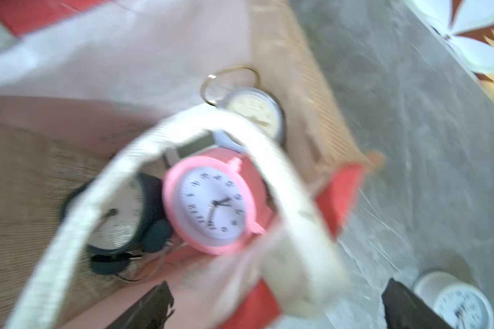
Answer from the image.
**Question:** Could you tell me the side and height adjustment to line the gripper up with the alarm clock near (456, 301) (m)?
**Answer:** 0.254 m right, then 0.193 m down

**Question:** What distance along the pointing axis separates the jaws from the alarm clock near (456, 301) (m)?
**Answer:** About 0.134 m

